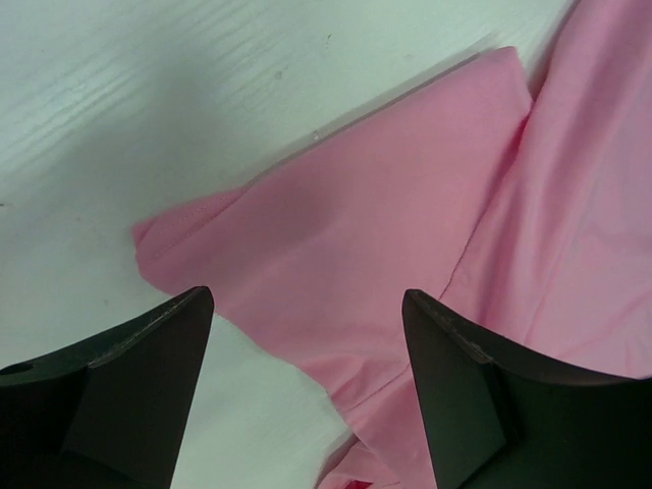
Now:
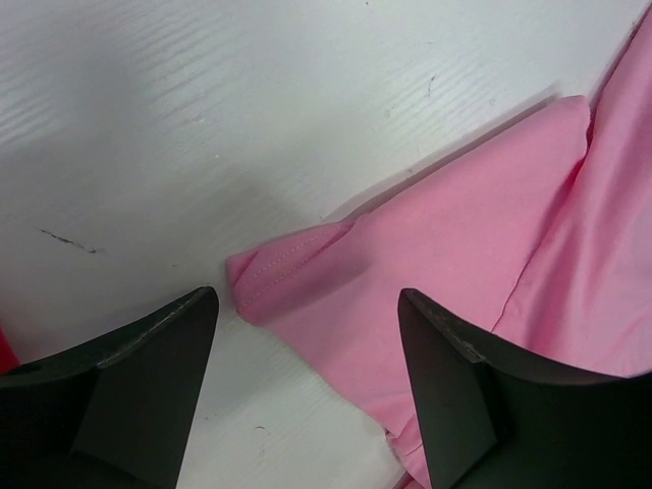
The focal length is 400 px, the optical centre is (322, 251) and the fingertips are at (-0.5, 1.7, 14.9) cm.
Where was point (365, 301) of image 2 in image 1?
[283, 262]
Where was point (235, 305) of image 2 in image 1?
[137, 265]
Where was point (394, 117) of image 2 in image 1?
[288, 78]
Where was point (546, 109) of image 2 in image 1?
[472, 63]
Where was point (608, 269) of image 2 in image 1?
[561, 236]
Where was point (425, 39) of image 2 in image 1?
out of view
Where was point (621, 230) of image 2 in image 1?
[572, 193]
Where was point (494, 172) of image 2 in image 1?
[417, 131]
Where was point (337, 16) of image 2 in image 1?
out of view
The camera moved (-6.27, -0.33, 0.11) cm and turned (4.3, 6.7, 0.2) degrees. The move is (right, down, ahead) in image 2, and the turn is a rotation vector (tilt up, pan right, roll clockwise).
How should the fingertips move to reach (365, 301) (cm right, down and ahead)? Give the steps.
Match in image 1: (283, 262)
Lens distortion: small
Corrected for the turn = (283, 262) rotated by (-4.3, -6.7, -0.2) degrees = (235, 293)
Disparity in x = 235 − 365 = -130 px
Pixels from centre = 235 − 322 = -87 px
Depth = (focal length × move right − pixels from centre × move ahead) ÷ disparity = (400 × (-6.27) − (-87) × 0.11) ÷ (-130) = (-2508 − (-9.57)) ÷ (-130) = -2498.43 ÷ (-130) = 19.2 cm
Right of the camera = (x − centre x) × depth ÷ focal length = (365 − 322) × 19.2 ÷ 400 = 2.1 cm
Down from the camera = (y − centre y) × depth ÷ focal length = (301 − 251) × 19.2 ÷ 400 = 2.4 cm
From the fingertips = (right, down, depth) − fingertips = (2.1, 2.4, 19.2) − (-0.5, 1.7, 14.9) = (2.6, 0.7, 4.3) cm
Would closing now pinch that exact spot? no
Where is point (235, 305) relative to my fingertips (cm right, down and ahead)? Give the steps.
Match in image 1: (137, 265)
Lens distortion: small
Corrected for the turn = (137, 265) rotated by (-4.3, -6.7, -0.2) degrees = (75, 298)
Disparity in x = 75 − 235 = -160 px
Pixels from centre = 75 − 322 = -247 px
Depth = (focal length × move right − pixels from centre × move ahead) ÷ disparity = (400 × (-6.27) − (-247) × 0.11) ÷ (-160) = (-2508 − (-27.17)) ÷ (-160) = -2480.83 ÷ (-160) = 15.5 cm
Right of the camera = (x − centre x) × depth ÷ focal length = (235 − 322) × 15.5 ÷ 400 = -3.4 cm
Down from the camera = (y − centre y) × depth ÷ focal length = (305 − 251) × 15.5 ÷ 400 = 2.1 cm
From the fingertips = (right, down, depth) − fingertips = (-3.4, 2.1, 15.5) − (-0.5, 1.7, 14.9) = (-2.9, 0.4, 0.6) cm
Would closing now pinch that exact spot? maybe
